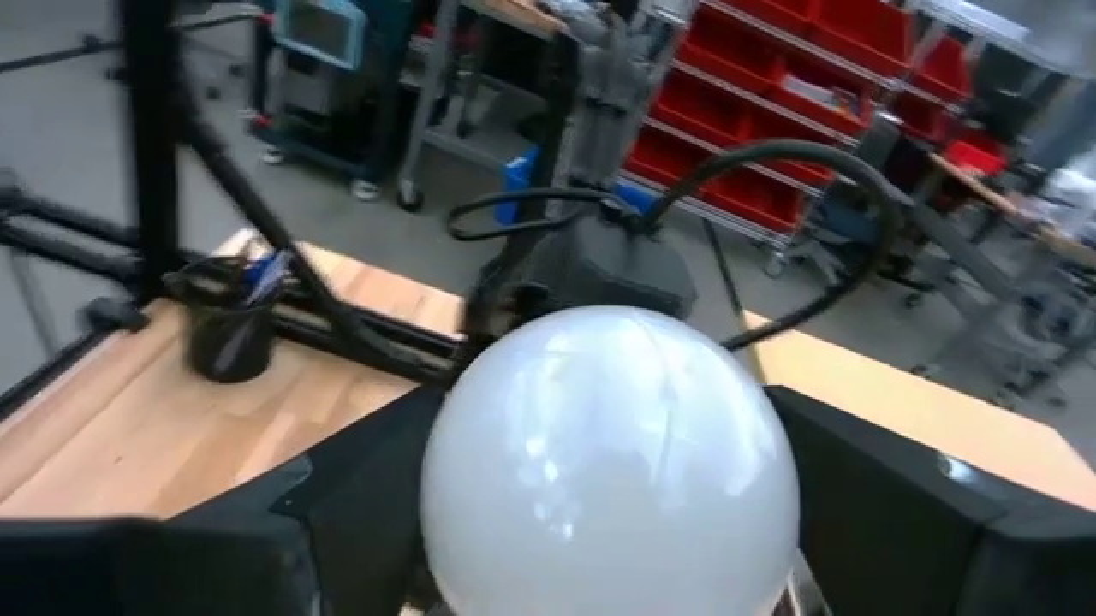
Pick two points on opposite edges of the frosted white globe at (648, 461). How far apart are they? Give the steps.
Physical size ≈ 6.0 cm
Edges: (425, 461), (792, 461)
Apparent size = 792 - 425 = 367 px
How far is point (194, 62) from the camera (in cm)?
281.1
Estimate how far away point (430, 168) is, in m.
2.862
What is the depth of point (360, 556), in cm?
7.0
